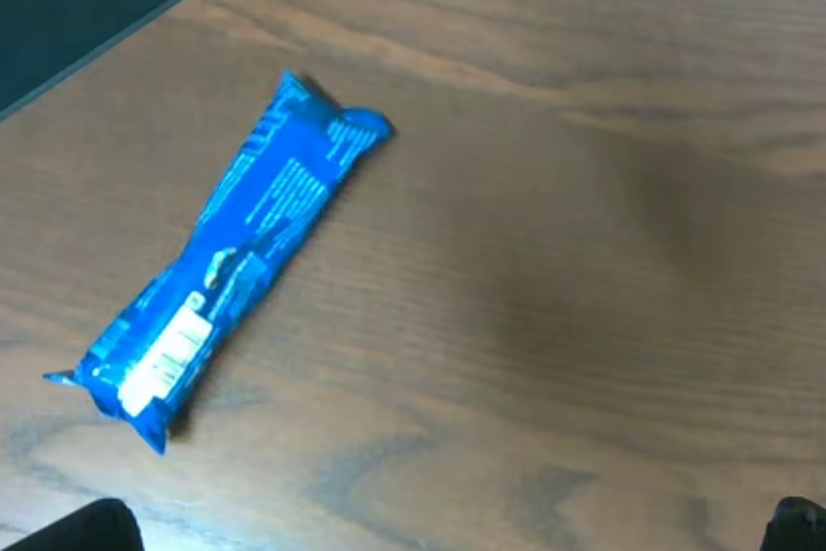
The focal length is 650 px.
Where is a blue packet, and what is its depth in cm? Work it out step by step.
Position in the image: (141, 364)
Edge pixels: (104, 414), (330, 100)
Size in the image = √((330 - 104)² + (414 - 100)²) = 387 px
Physical size ≈ 16.8 cm
Depth = focal length × physical size / size in the image = 650 × 16.8 / 387 = 28.2 cm
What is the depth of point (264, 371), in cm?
30.6
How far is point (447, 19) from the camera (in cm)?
35.9
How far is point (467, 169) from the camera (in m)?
0.34
